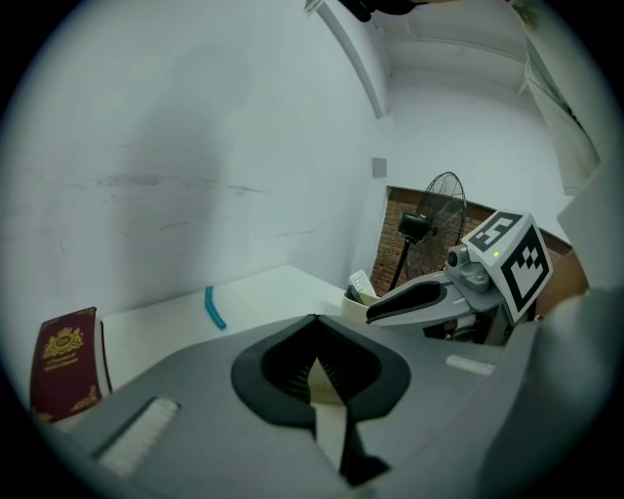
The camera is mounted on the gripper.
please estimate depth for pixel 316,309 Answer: 37.9 cm
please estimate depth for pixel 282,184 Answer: 49.4 cm
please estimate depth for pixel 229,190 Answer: 34.7 cm
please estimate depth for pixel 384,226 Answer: 162.6 cm
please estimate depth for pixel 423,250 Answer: 142.3 cm
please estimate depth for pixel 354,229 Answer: 129.9 cm
